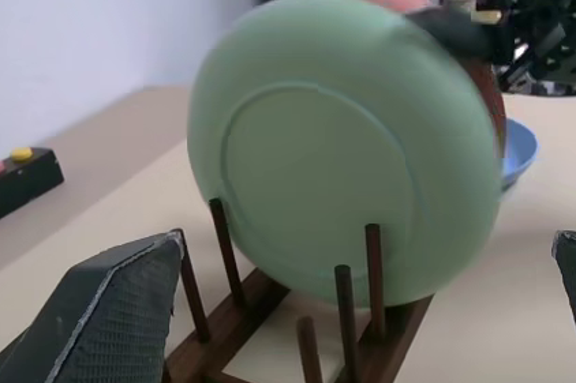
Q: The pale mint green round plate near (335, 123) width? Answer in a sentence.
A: The true width of the pale mint green round plate near (335, 123) is 174 mm.
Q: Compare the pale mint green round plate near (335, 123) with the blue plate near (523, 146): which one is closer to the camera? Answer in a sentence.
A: For the pale mint green round plate near (335, 123) versus the blue plate near (523, 146), closer to the camera is the pale mint green round plate.
